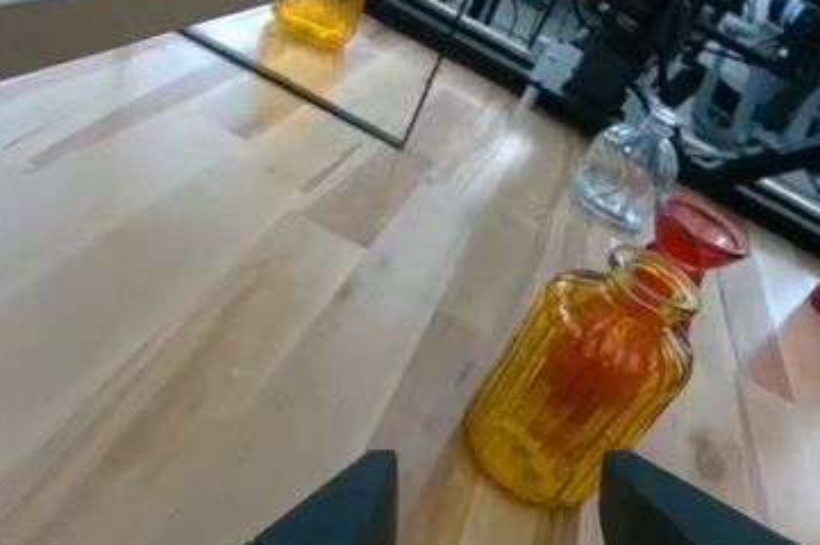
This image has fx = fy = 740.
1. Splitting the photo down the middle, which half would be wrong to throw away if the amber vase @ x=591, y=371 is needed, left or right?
right
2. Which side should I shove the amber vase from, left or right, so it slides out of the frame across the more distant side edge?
right
